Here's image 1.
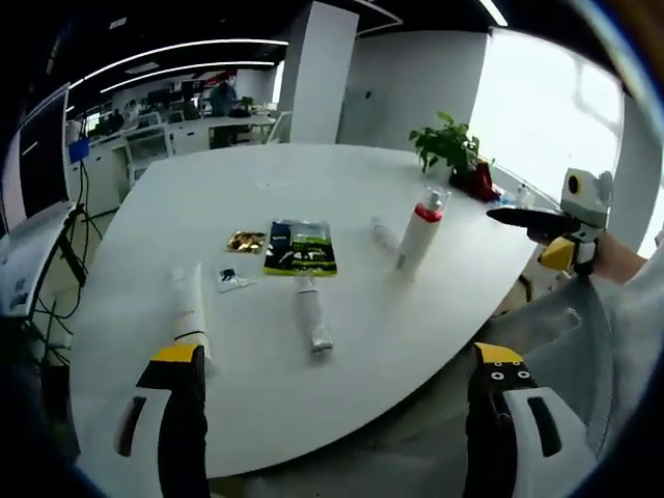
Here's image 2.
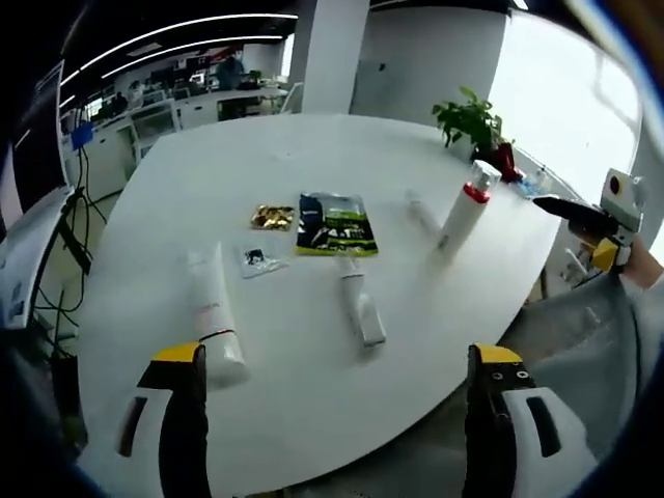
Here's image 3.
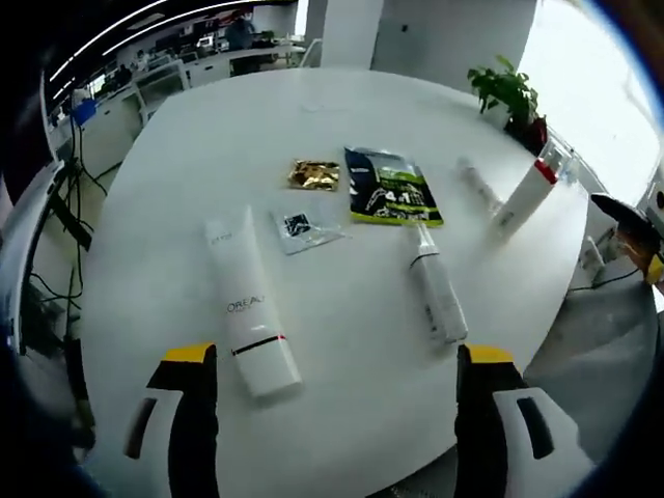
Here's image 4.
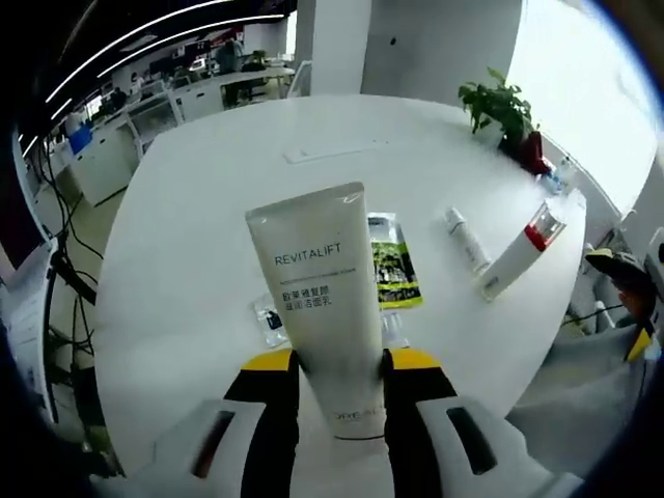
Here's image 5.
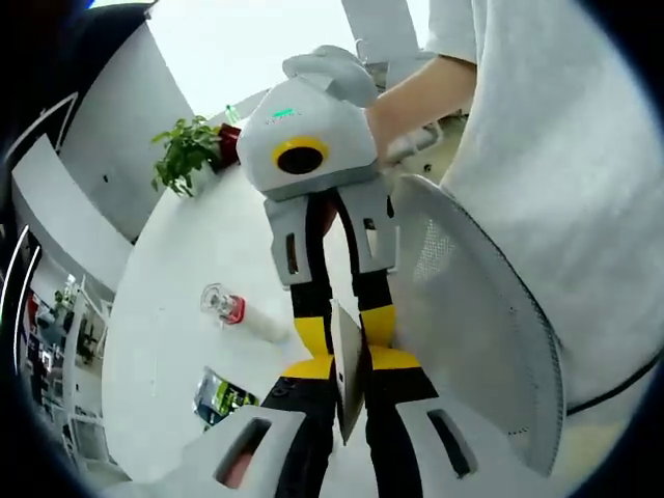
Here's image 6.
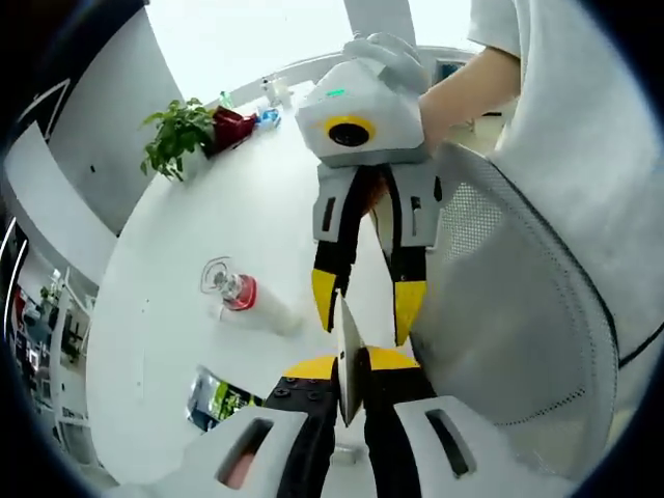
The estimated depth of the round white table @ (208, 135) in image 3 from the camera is 13.0 inches.
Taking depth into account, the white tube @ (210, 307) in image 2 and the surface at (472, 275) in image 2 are 14.9 inches apart.
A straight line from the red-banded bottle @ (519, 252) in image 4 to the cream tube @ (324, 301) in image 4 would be 9.8 inches long.
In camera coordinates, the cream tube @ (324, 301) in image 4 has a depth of 3.2 inches.
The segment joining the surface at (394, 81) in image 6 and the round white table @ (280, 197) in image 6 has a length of 17.1 inches.
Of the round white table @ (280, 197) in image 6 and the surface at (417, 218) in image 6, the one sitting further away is the round white table @ (280, 197) in image 6.
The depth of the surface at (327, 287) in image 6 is 6.2 inches.
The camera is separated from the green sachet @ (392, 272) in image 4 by 11.0 inches.
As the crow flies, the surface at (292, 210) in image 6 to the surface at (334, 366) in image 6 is 15.9 inches.
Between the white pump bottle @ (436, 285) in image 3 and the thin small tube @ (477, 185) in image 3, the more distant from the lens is the thin small tube.
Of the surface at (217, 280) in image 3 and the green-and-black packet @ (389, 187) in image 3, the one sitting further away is the green-and-black packet @ (389, 187) in image 3.
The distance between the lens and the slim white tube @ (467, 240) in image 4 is 11.8 inches.
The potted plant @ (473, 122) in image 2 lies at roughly 27.7 inches from the camera.
